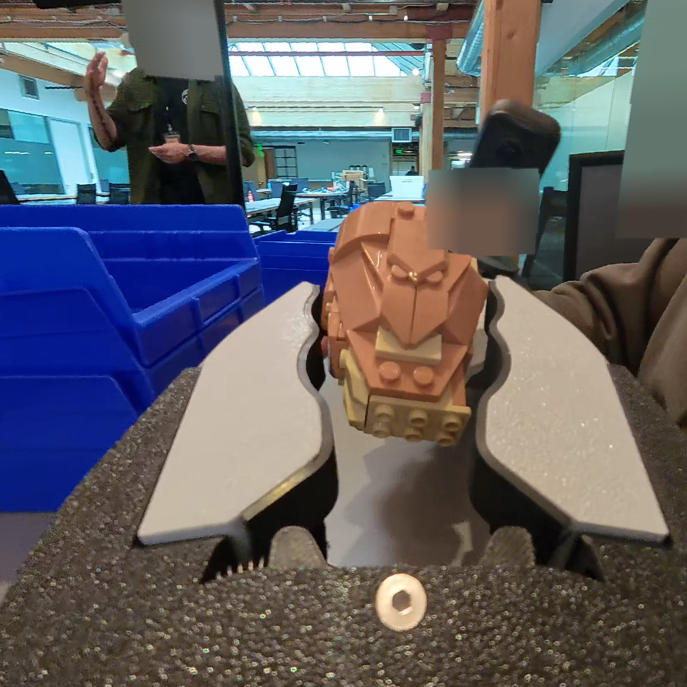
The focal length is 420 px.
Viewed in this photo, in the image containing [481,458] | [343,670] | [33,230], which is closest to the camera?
[343,670]

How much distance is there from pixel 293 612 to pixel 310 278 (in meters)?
0.84

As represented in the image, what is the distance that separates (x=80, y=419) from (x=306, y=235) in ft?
2.62

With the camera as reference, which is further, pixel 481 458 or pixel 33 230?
pixel 33 230

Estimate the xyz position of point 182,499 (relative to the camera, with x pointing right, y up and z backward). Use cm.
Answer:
(-2.4, -2.4, -7.2)

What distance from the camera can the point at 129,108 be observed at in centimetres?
166.3

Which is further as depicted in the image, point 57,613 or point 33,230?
point 33,230

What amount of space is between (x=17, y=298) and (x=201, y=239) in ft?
0.66

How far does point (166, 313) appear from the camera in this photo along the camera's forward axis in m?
0.27

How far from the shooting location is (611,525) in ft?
0.19

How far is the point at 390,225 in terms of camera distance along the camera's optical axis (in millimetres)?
114

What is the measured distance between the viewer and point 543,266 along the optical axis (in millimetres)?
1533

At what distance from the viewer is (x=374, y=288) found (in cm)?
10.7

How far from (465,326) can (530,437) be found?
0.136 feet

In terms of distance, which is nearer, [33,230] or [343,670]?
[343,670]

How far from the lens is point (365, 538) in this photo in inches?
10.23

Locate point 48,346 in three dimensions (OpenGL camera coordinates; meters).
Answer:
(-0.153, 0.000, -0.253)

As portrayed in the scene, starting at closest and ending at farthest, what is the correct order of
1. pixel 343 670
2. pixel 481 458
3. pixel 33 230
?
pixel 343 670
pixel 481 458
pixel 33 230

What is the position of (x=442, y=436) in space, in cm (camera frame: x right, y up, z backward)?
(2.5, -2.2, -10.2)

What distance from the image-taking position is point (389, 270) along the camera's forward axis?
0.349 feet

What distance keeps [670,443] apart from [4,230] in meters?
0.28

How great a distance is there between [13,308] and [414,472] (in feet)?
0.84

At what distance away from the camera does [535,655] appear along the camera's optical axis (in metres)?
0.04
